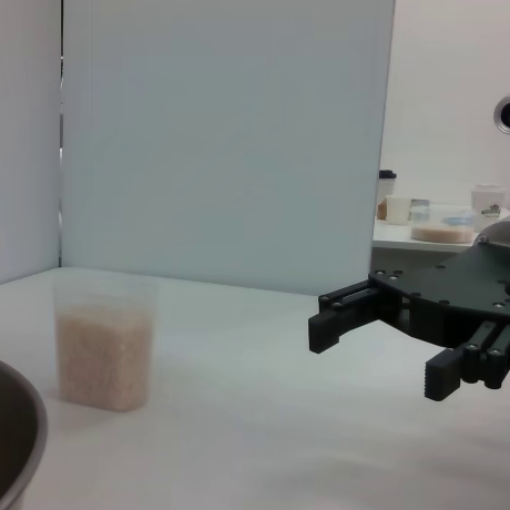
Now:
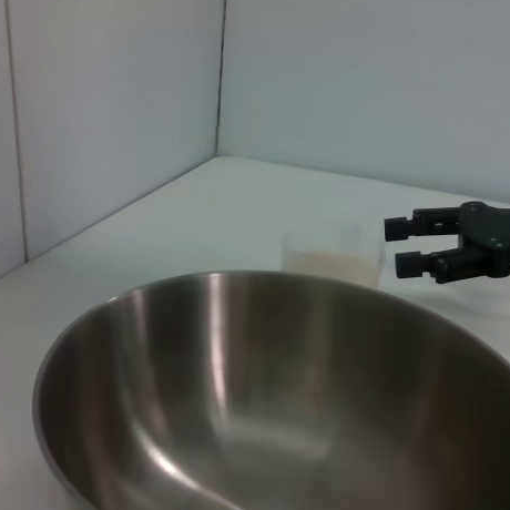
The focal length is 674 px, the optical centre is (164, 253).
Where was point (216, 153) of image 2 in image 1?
[58, 265]
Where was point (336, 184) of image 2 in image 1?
[171, 286]
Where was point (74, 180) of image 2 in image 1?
out of view
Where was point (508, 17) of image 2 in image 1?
[308, 123]
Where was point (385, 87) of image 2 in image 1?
[210, 192]
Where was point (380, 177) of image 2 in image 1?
[215, 281]
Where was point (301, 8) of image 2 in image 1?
[129, 123]
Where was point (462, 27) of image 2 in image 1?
[270, 134]
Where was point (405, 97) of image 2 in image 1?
[228, 201]
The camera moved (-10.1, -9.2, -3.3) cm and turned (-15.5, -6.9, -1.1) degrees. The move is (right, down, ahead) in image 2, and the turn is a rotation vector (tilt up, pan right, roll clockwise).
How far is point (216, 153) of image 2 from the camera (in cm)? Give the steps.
In image 1: (58, 265)
Lens distortion: small
Corrected for the turn = (58, 265) rotated by (15.5, 6.9, 1.1) degrees = (140, 78)
Parallax in x = 140 - 216 = -76 px
Pixels from centre = 140 - 164 = -24 px
Depth = (focal length * move right - pixels from centre * move ahead) / parallax = (674 * (-10.1) - (-24) * (-3.3)) / (-76) = (-6807.4 - 79.2) / (-76) = -6886.6 / (-76) = 90.6 cm
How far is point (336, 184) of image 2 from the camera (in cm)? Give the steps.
In image 1: (171, 286)
Lens distortion: small
Corrected for the turn = (171, 286) rotated by (15.5, 6.9, 1.1) degrees = (255, 101)
Parallax in y = 101 - 184 = -83 px
Pixels from centre = 101 - 253 = -152 px
Depth = (focal length * move down - pixels from centre * move ahead) / parallax = (674 * (-9.2) - (-152) * (-3.3)) / (-83) = (-6200.8 - 501.6) / (-83) = -6702.4 / (-83) = 80.8 cm
